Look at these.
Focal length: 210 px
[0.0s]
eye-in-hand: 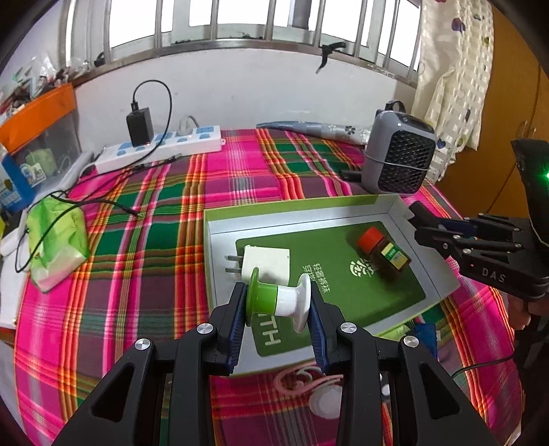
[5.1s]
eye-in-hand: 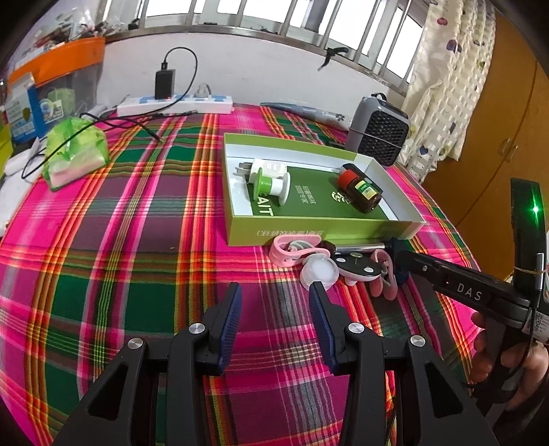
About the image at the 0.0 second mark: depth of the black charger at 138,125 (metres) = 0.277
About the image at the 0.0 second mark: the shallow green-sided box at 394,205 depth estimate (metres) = 0.250
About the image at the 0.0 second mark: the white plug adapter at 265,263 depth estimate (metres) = 0.173
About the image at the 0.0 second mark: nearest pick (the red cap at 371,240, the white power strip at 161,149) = red cap
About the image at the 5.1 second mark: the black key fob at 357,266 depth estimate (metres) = 0.161
